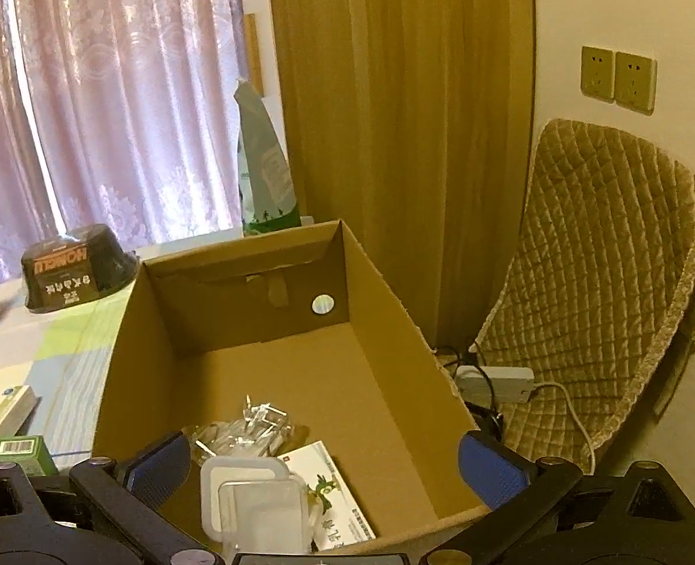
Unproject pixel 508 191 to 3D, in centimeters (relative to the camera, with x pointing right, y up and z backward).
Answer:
(34.6, 20.1, -88.6)

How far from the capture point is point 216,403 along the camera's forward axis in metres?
0.410

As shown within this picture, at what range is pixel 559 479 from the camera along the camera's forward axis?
7.8cm

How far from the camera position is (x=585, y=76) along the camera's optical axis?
0.624 m

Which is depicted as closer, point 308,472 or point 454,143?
point 308,472

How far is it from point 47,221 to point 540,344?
1.660 m

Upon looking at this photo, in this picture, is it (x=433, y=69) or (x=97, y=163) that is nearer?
(x=433, y=69)

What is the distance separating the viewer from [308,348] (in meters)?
0.475

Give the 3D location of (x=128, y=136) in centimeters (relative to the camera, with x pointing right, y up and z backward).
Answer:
(-77.3, 54.5, -137.7)

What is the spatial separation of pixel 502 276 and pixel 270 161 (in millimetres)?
655

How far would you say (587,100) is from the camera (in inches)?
25.36

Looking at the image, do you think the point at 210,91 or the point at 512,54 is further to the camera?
the point at 210,91

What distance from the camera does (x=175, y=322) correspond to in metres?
0.446

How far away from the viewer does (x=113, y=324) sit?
539 mm

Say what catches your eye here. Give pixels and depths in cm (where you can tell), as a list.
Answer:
- white power strip (495, 382): 77.4 cm
- printed leaflet (340, 487): 29.3 cm
- crinkled clear bag (258, 423)
- clear plastic container (258, 510)
- cardboard box (264, 346): 47.9 cm

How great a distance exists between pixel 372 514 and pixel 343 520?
0.039m

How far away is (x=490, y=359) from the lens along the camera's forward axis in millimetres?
897

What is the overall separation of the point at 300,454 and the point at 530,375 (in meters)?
0.594
